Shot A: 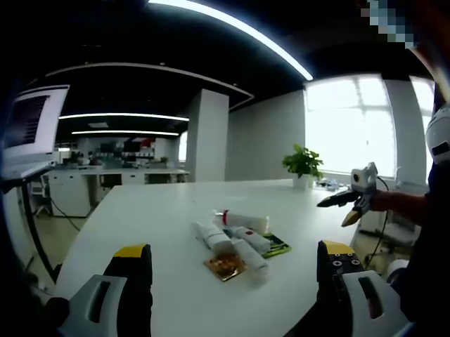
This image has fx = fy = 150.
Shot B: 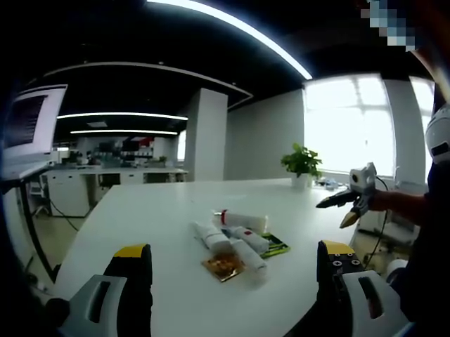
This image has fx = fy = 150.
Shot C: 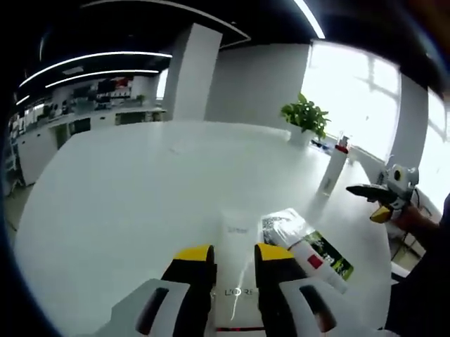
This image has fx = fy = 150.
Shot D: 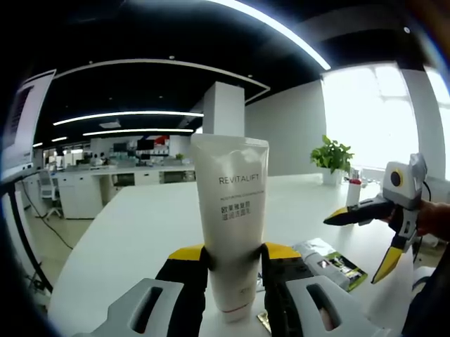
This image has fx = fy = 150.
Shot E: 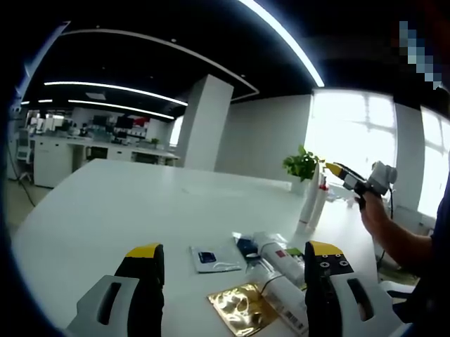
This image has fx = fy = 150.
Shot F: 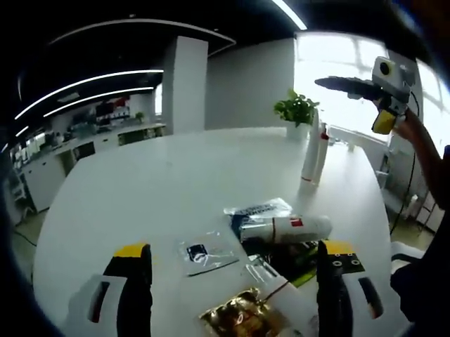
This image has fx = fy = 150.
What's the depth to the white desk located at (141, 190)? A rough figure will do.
29 cm
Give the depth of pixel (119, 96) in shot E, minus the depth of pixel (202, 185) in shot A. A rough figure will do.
206 cm
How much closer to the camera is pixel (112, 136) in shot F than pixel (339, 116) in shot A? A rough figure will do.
32 cm
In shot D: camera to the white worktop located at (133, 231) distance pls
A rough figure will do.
28 cm
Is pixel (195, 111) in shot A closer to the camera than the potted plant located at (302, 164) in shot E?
nope
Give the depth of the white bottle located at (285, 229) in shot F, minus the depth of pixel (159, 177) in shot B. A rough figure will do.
-223 cm
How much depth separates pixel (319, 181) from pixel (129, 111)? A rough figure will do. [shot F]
307 cm
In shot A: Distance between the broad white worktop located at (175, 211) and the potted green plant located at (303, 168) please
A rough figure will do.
101 cm
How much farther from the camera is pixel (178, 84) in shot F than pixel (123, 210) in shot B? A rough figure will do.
189 cm
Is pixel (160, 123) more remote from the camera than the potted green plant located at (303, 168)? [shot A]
yep
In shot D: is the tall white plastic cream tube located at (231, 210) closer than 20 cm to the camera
yep
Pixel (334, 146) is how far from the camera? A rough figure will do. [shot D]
89 cm
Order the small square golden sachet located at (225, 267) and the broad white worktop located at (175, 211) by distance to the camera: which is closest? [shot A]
the small square golden sachet
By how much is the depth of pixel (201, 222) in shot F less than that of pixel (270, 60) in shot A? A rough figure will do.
173 cm
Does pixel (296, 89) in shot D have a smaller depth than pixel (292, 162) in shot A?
nope
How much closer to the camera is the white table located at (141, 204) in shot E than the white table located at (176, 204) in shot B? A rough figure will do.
27 cm
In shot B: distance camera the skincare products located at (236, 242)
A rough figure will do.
27 cm
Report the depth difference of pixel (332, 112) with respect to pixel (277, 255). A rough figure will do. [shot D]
190 cm
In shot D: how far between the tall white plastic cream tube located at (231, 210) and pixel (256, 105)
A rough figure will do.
391 cm
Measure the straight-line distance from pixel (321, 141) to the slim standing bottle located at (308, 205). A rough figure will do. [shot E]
241 cm
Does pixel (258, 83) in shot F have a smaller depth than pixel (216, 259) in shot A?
nope
